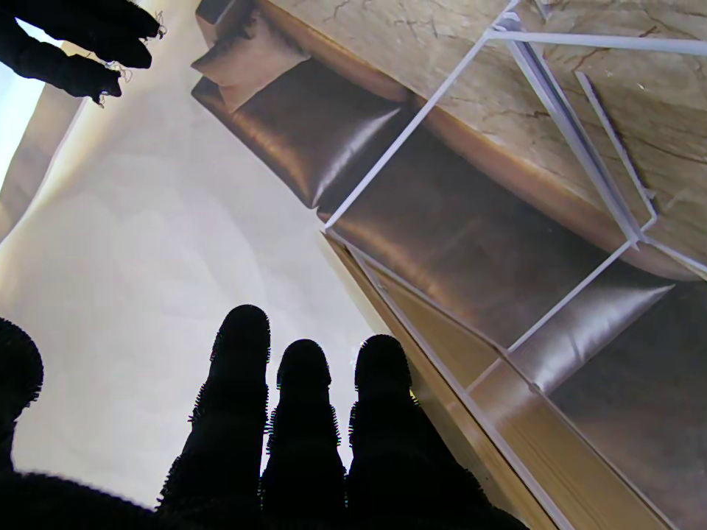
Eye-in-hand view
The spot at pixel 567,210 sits forty-eight centimetres from the camera.
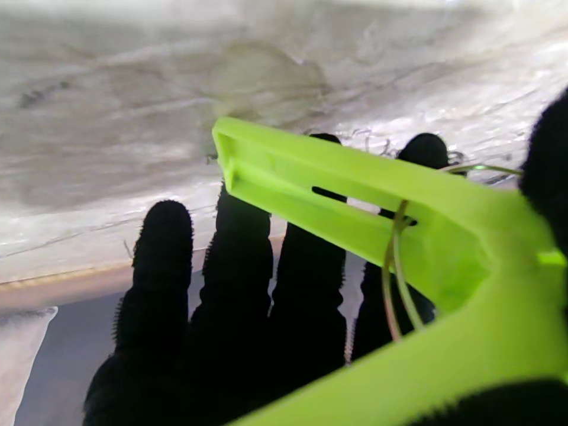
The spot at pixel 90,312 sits thirty-nine centimetres from the camera.
